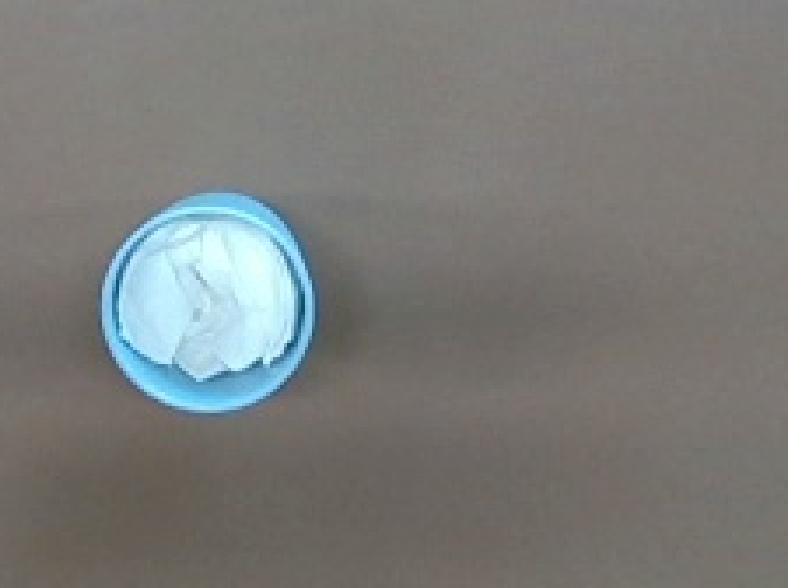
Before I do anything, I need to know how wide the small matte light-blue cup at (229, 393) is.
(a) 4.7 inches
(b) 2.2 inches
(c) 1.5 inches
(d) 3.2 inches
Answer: (d)
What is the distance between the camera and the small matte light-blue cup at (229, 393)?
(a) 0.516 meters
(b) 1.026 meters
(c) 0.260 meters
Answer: (a)
